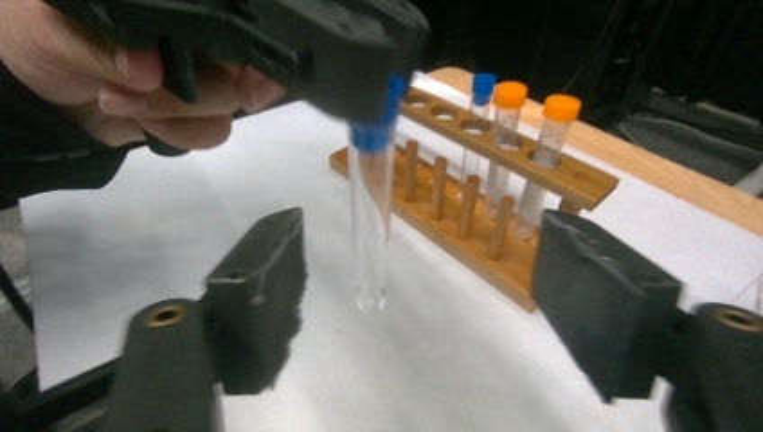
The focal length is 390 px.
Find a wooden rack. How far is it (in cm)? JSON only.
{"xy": [441, 211], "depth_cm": 32.4}
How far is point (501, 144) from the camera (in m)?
0.28
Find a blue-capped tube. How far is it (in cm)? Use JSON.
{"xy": [371, 135], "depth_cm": 11.1}
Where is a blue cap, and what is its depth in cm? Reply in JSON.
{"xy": [483, 83], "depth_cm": 27.9}
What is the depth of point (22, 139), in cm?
18.2
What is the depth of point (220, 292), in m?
0.07
